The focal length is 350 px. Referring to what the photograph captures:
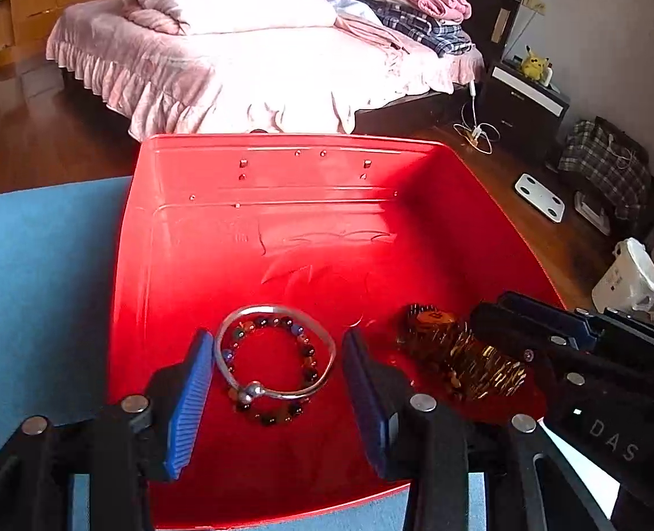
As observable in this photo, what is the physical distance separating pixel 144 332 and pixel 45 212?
0.156 metres

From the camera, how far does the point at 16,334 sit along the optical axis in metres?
0.157

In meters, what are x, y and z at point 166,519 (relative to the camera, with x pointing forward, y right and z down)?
(0.118, -0.068, 0.120)

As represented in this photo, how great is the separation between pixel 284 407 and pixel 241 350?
0.141ft

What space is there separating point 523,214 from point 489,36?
1.275 metres

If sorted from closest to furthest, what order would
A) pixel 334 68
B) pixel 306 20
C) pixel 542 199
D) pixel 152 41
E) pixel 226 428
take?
pixel 226 428 → pixel 152 41 → pixel 334 68 → pixel 306 20 → pixel 542 199

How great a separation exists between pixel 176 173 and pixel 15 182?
4.212 feet

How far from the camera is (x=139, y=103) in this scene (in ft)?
2.562

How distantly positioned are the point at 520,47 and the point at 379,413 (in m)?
2.480

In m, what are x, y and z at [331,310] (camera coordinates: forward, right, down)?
(0.233, 0.003, 0.030)

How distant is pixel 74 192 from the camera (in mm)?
242

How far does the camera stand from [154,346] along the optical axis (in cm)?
18.3

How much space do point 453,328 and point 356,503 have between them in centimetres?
13.1

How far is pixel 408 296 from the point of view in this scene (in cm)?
25.6

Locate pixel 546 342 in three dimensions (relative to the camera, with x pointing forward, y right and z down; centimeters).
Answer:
(12.0, 9.0, 3.2)

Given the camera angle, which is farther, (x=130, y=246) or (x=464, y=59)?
(x=464, y=59)

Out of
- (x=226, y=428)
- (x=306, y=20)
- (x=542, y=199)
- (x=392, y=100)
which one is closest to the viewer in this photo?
(x=226, y=428)

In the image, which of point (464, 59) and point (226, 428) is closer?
point (226, 428)

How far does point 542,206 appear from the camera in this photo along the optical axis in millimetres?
1478

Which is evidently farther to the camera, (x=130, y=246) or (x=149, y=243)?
(x=149, y=243)

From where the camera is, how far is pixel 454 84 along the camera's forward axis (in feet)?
5.181

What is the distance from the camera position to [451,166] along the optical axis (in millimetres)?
278

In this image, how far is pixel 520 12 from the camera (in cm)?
153.8
